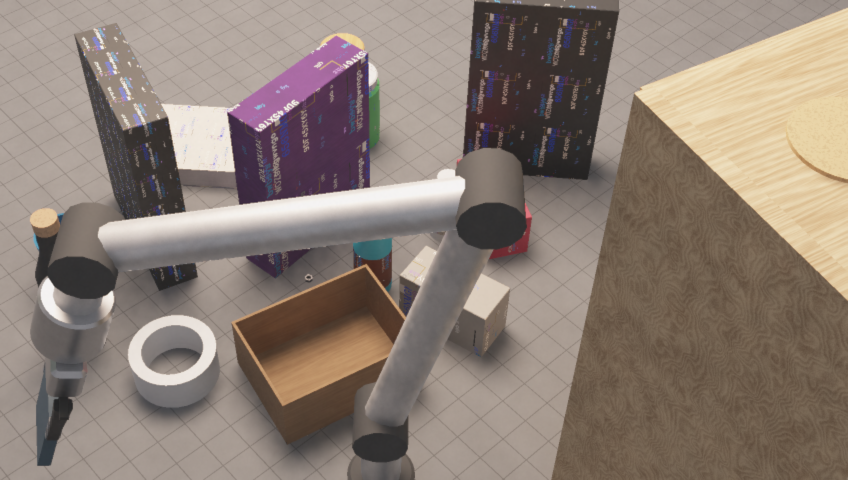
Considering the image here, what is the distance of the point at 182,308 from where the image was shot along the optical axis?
1516 millimetres

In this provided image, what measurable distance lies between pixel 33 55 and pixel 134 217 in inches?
19.87

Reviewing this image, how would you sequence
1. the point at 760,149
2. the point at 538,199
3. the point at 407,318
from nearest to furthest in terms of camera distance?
the point at 760,149 → the point at 407,318 → the point at 538,199

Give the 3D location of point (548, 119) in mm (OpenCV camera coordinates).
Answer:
(175, -169, 1613)

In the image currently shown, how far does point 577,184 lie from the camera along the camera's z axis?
1690 mm

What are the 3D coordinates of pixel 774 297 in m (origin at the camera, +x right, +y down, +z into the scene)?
(0.252, 0.041, 0.827)

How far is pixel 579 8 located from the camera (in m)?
1.470

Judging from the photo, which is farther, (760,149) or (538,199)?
(538,199)

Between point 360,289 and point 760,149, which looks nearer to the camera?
point 760,149

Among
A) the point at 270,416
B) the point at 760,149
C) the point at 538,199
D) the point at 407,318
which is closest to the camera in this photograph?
the point at 760,149

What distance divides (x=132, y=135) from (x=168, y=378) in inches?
11.58

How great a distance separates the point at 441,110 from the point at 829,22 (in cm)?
88.8

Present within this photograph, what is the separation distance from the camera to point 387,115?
70.05 inches

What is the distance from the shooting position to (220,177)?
1.651m

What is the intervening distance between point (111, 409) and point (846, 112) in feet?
3.065

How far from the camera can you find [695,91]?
896 mm

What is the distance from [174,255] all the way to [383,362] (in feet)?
1.400

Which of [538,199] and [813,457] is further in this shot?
[538,199]

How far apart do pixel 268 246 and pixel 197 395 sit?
478 mm

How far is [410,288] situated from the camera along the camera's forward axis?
1.466m

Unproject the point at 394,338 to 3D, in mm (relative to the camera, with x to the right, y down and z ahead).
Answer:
(-38, 126, 1469)

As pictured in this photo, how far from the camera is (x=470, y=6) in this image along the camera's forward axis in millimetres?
1971

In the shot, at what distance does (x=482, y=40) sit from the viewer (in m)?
1.519
